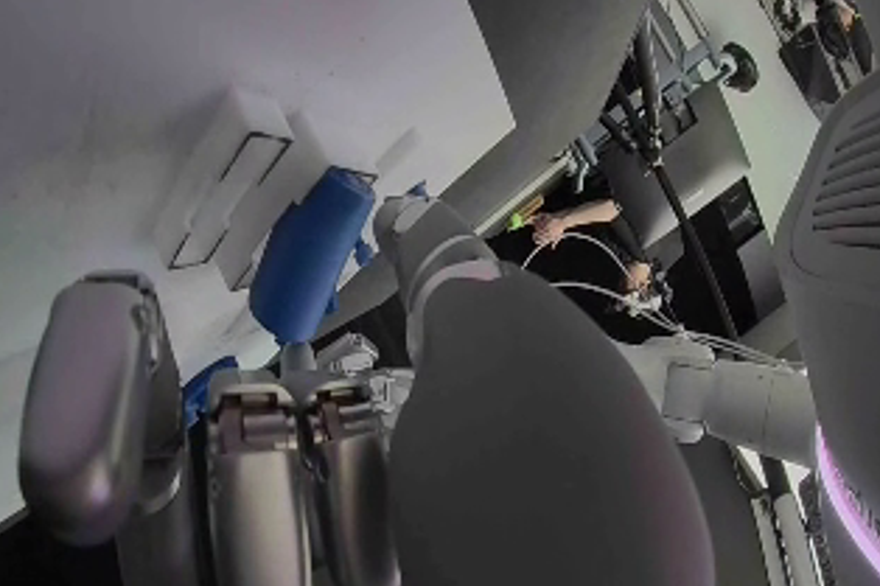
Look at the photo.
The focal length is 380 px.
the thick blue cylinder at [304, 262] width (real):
1.1in
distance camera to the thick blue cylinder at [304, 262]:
5.4in
